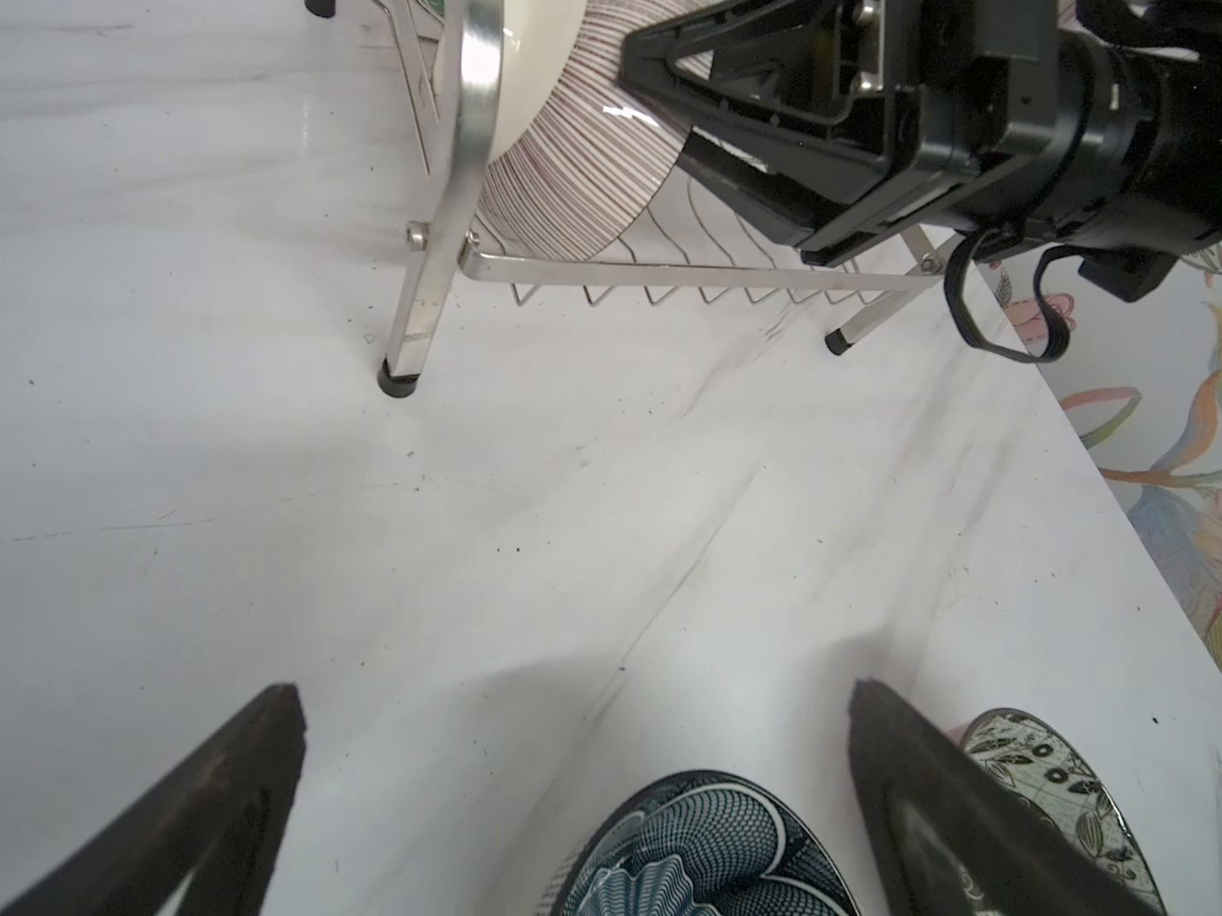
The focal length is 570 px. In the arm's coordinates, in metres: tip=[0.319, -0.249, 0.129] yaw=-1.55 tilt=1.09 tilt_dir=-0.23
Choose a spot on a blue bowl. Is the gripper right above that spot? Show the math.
Blue bowl: at (705, 850)
Spot straight below the gripper: (413, 756)
Gap right in the image ≈ 0.091 m
Gap up in the image ≈ -0.025 m
Image right, in the arm's axes = (cos(yaw), sin(yaw)) = (cos(-1.55), sin(-1.55)) = (0.021, -1.000)
Image up, in the arm's axes = (-sin(yaw), cos(yaw)) = (1.000, 0.021)
Move = gap right × image right + gap up × image up = 0.091 × (0.021, -1.000) + (-0.025) × (1.000, 0.021) = (-0.023, -0.092) m
New position = tip + move = (0.319, -0.249) + (-0.023, -0.092) = (0.296, -0.341) m
Length of the move = √((-0.023)² + (-0.092)²) = 0.095 m
Lined up (within 0.02 m)? 0.095 ≥ 0.02, so no
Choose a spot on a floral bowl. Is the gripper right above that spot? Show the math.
Floral bowl: at (1038, 770)
Spot straight below the gripper: (413, 756)
Gap right in the image ≈ 0.261 m
Gap up in the image ≈ -0.004 m
Image right, in the arm's axes = (cos(yaw), sin(yaw)) = (cos(-1.55), sin(-1.55)) = (0.021, -1.000)
Image up, in the arm's axes = (-sin(yaw), cos(yaw)) = (1.000, 0.021)
Move = gap right × image right + gap up × image up = 0.261 × (0.021, -1.000) + (-0.004) × (1.000, 0.021) = (0.001, -0.261) m
New position = tip + move = (0.319, -0.249) + (0.001, -0.261) = (0.320, -0.510) m
Length of the move = √(0.001² + (-0.261)²) = 0.261 m
Lined up (within 0.02 m)? 0.261 ≥ 0.02, so no
